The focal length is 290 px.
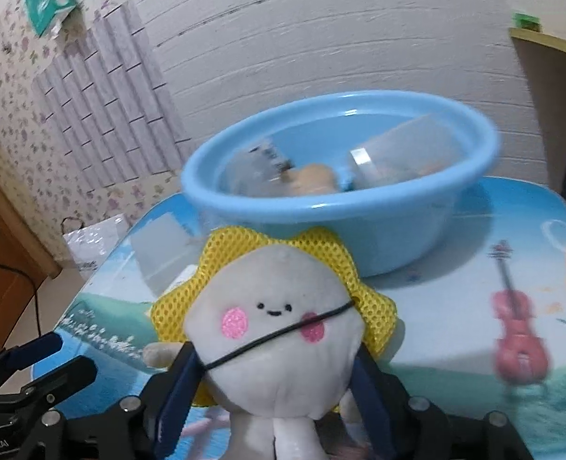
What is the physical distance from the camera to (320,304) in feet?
0.364

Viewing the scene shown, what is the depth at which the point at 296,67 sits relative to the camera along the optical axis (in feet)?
2.005

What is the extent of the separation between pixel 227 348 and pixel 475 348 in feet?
0.483

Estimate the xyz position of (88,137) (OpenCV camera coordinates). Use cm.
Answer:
(-71.5, -37.6, 86.4)

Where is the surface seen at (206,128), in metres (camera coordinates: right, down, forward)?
(-0.213, -0.295, 0.772)

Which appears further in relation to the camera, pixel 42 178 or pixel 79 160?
pixel 42 178

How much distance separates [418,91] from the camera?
22.42 inches

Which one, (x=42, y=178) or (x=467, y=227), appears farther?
(x=42, y=178)

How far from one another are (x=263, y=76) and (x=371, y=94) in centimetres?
43.8

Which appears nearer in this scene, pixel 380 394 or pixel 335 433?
pixel 380 394

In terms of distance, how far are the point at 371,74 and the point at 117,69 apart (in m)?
0.711

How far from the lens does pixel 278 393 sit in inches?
3.69

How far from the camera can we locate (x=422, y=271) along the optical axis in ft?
0.648

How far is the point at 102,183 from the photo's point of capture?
100.7cm

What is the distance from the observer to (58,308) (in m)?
1.273

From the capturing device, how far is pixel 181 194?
1.457 ft

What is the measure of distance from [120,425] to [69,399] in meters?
0.214
